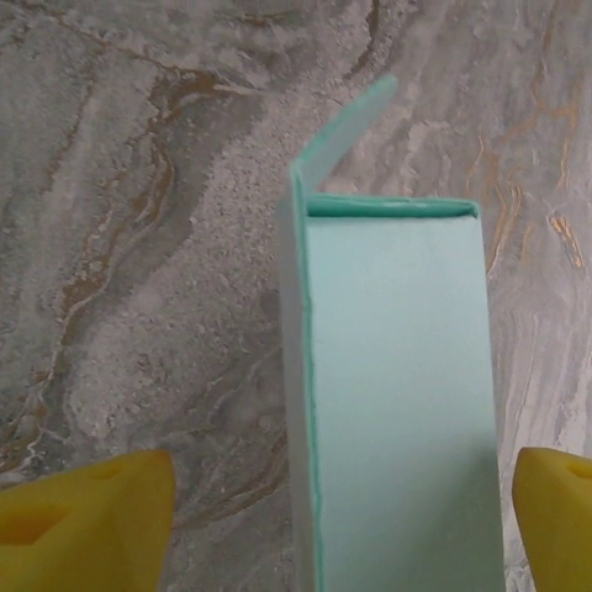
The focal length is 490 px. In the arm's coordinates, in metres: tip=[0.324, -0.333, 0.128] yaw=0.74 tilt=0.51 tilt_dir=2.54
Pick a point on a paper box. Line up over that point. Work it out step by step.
Paper box: pixel (397, 395)
Where the gripper would land: (342, 478)
Error right in the image: about 0.010 m
Error up in the image: about 0.015 m
Image right, in the arm's axes = (cos(yaw), sin(yaw)) = (cos(0.74), sin(0.74)) = (0.738, 0.674)
Image up, in the arm's axes = (-sin(yaw), cos(yaw)) = (-0.674, 0.738)
Move = error right * image right + error up * image up = 0.010 * (0.738, 0.674) + 0.015 * (-0.674, 0.738) = (-0.003, 0.018) m
Target = tip + move = (0.324, -0.333) + (-0.003, 0.018) = (0.321, -0.315) m
Distance to move = sqrt((-0.003)^2 + 0.018^2) = 0.018 m
Already lined up (within 0.02 m)? 0.018 < 0.02, so yes
